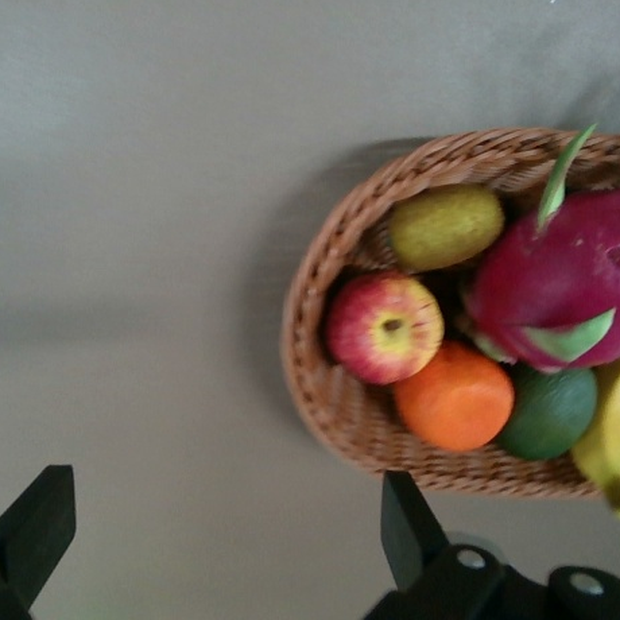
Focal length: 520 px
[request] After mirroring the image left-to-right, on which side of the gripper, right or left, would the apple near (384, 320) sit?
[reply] left
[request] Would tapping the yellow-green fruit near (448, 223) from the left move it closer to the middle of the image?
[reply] no
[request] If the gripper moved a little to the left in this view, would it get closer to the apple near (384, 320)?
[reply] no
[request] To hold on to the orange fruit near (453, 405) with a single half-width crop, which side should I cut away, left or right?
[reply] left
